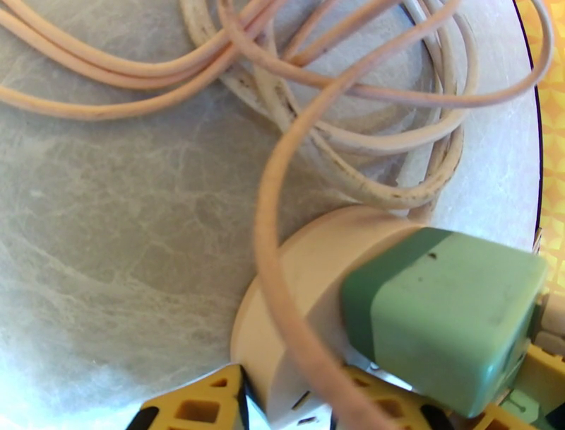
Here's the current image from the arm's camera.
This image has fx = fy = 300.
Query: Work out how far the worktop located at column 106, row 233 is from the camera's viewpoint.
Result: 65mm
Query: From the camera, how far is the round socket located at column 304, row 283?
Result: 81mm
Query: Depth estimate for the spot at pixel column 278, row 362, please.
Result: 74mm
